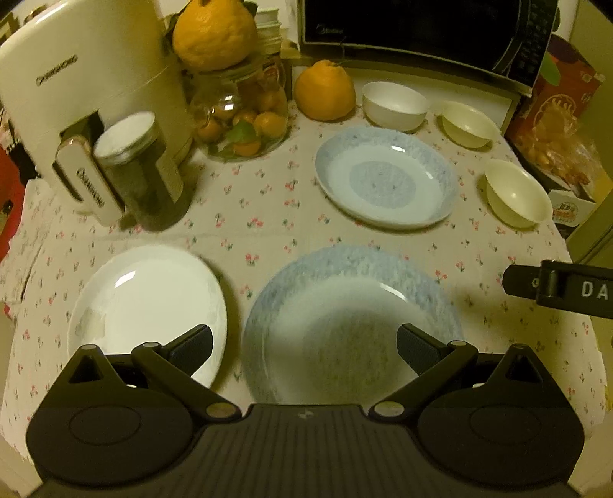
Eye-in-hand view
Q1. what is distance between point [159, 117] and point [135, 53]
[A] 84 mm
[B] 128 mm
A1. A

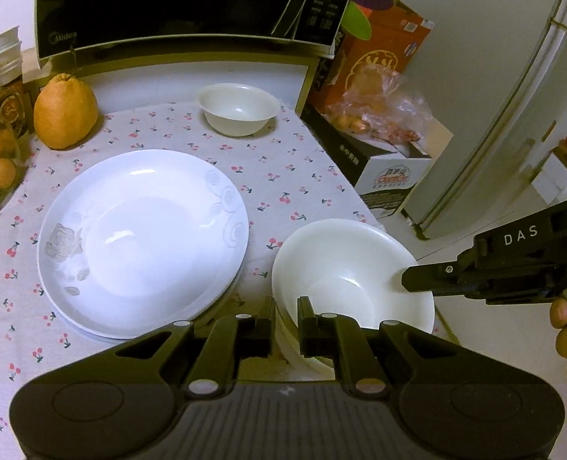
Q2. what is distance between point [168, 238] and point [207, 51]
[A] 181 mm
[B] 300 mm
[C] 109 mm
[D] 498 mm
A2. B

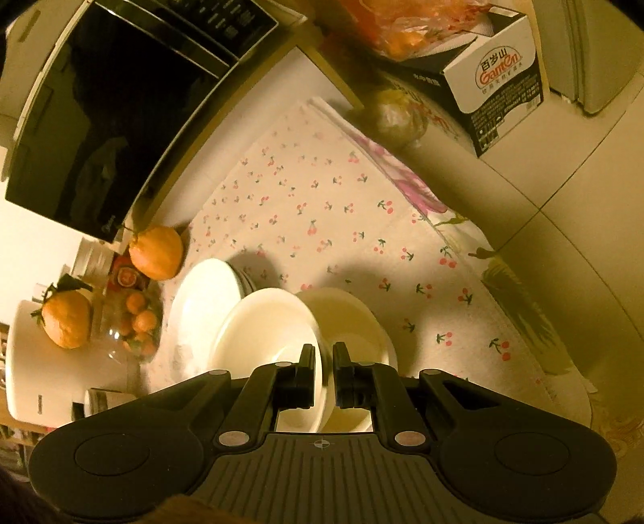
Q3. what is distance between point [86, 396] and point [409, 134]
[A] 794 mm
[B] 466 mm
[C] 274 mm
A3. A

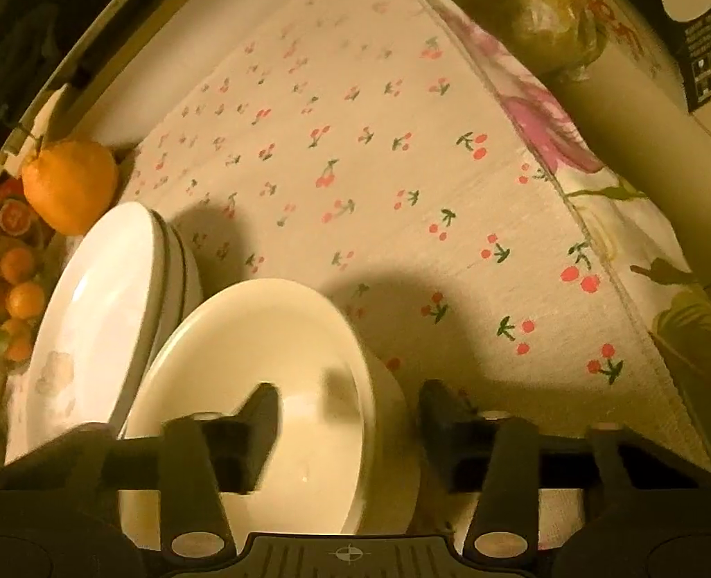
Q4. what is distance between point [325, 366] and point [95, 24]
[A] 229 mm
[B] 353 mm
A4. B

